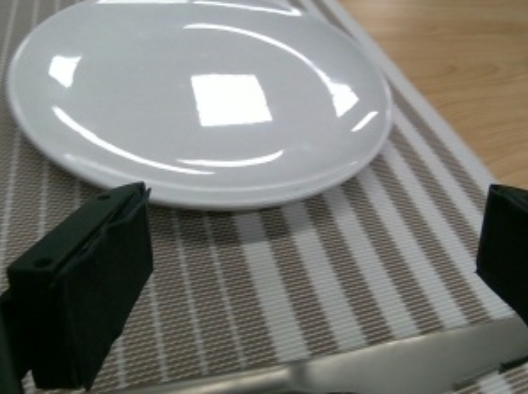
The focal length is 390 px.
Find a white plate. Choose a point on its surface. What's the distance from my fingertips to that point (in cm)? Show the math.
Where the fingertips would meet: pixel (312, 206), depth: about 11.4 cm
White plate: pixel (191, 89), depth: about 22.1 cm
Forward = object depth - fingertip depth = 22.1 - 11.4 = 10.7 cm
Right of the fingertips: about -6.0 cm
Down from the fingertips: about -6.0 cm
Distance = sqrt(forward^2 + right^2 + down^2) = sqrt(10.7^2 + (-6.0)^2 + (-6.0)^2) = 13.7 cm
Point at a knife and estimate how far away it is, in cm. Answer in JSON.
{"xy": [434, 362], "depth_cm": 14.1}
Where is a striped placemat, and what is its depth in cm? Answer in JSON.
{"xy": [326, 274], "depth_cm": 15.8}
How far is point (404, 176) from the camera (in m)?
0.206
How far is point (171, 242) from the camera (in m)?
0.157
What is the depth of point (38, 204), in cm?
15.8
